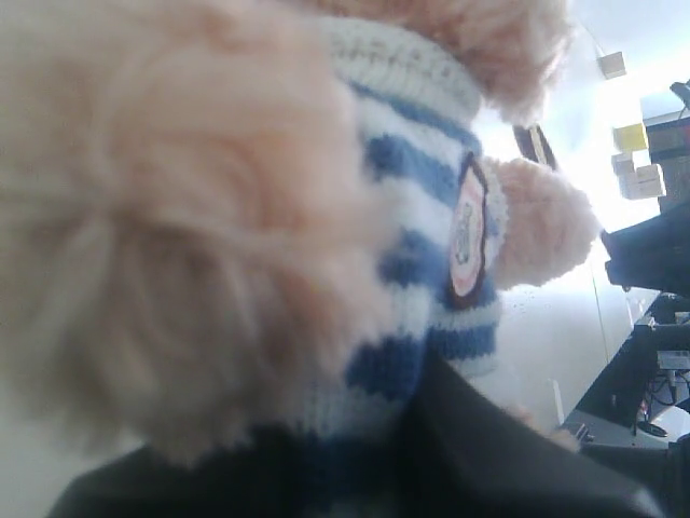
1. Can you tell how far the spot at pixel (628, 206) is from the camera? Reply in plain English.
The distance between the lens and the spot at pixel (628, 206) is 117.8 centimeters.
2. Estimate the distance between the camera and the spot at pixel (676, 413). Reply in plain English.
The photo places the spot at pixel (676, 413) at a depth of 103.2 centimeters.
3. is the spot at pixel (50, 491) further away than 10 centimeters from cam
Write 1 for yes and 0 for no.
1
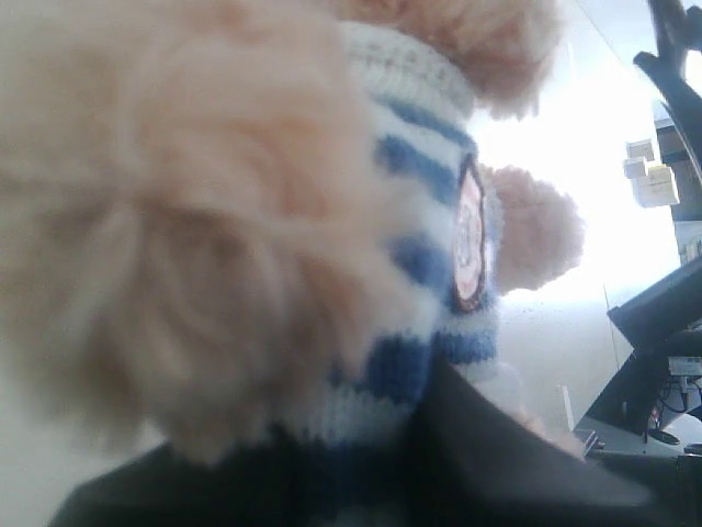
4. Can you tell how far the spot at pixel (604, 188) is from the camera? Reply in plain English.
The distance between the lens and the spot at pixel (604, 188) is 105.4 centimeters.
5. Estimate the distance between the camera and the spot at pixel (636, 157). Reply in plain English.
The photo places the spot at pixel (636, 157) at a depth of 132.9 centimeters.
6. is the spot at pixel (646, 212) further away than 300 centimeters from cam
Write 1 for yes and 0 for no.
0
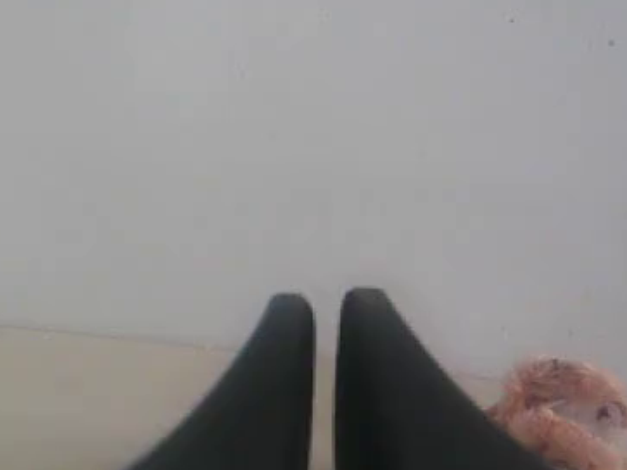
7. Can you tell how far the spot at pixel (57, 177) is from the camera? Reply in plain English.
The distance between the lens and the spot at pixel (57, 177) is 70.7 centimeters.
8. Estimate the distance between the camera and the spot at pixel (306, 228). Reply in plain English.
The photo places the spot at pixel (306, 228) at a depth of 69.7 centimeters.
9. is the spot at pixel (158, 209) further away than 200 centimeters from cam
Write 1 for yes and 0 for no.
0
